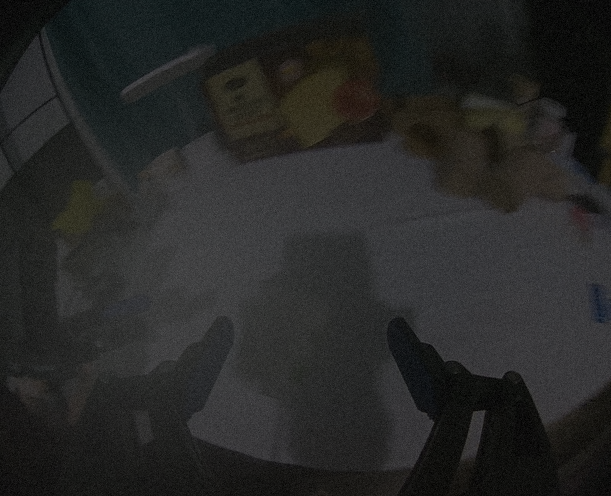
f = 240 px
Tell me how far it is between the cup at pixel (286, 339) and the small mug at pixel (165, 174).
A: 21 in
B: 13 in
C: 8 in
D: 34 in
A
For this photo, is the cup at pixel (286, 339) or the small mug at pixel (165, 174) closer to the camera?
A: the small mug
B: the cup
B
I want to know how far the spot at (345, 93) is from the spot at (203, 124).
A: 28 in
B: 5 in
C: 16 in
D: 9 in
C
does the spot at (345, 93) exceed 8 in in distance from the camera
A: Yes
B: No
A
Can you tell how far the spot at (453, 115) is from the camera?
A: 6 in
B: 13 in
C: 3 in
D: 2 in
B
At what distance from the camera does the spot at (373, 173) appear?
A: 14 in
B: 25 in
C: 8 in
A
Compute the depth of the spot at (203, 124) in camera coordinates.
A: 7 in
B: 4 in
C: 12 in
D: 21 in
D
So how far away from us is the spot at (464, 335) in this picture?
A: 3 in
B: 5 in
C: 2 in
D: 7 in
D
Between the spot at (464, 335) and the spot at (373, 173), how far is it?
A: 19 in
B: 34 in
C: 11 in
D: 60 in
C
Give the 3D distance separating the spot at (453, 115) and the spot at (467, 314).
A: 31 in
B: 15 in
B
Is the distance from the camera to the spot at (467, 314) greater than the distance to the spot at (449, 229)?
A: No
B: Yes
A
